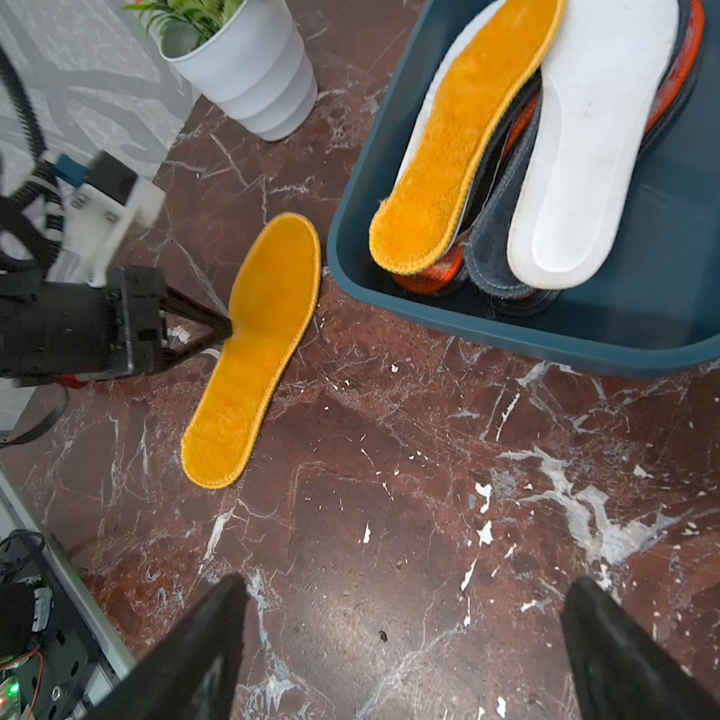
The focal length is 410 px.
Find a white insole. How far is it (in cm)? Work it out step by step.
Position in the image: (609, 56)
Edge pixels: (540, 123), (637, 153)
Apparent span = sqrt((637 - 540)^2 + (153 - 123)^2) = 102 px
Actual span: about 6.2 cm
Depth = focal length * actual span / apparent span = 410 * 6.2 / 102 = 24.9 cm
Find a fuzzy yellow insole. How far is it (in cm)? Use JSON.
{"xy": [277, 283], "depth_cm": 38.7}
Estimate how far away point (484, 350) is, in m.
0.286
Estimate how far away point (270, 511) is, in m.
0.319
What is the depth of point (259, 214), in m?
0.440
